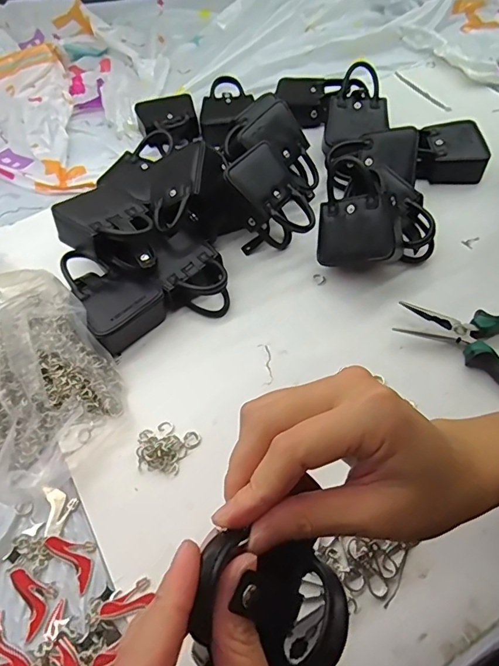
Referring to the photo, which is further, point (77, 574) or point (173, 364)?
point (173, 364)

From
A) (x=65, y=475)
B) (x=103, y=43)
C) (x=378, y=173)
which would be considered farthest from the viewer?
(x=103, y=43)

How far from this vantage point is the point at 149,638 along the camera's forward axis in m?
0.147

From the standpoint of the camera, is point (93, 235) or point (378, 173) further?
point (378, 173)

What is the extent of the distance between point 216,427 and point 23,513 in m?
0.161

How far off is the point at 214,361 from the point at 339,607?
27.1 centimetres

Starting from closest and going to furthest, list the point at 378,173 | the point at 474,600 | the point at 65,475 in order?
the point at 474,600
the point at 65,475
the point at 378,173

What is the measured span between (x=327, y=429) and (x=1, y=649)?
0.945ft

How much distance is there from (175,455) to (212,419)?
4.2 centimetres

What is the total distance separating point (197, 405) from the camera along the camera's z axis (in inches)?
15.75

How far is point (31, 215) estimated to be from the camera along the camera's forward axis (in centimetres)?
53.8

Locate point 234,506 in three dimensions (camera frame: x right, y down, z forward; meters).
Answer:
(-0.006, 0.070, 0.188)

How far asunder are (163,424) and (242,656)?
24.4cm

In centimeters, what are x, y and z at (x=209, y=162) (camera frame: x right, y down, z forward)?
(-4.0, -16.8, 45.9)

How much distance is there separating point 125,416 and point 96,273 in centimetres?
14.5

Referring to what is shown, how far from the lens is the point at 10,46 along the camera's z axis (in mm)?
719

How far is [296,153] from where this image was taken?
1.709 ft

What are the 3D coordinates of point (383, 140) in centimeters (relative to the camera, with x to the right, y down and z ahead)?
(14.2, -20.5, 49.5)

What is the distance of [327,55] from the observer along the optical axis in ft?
2.250

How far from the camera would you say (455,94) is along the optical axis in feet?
2.062

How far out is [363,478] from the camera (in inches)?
7.71

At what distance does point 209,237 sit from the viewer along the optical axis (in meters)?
0.486
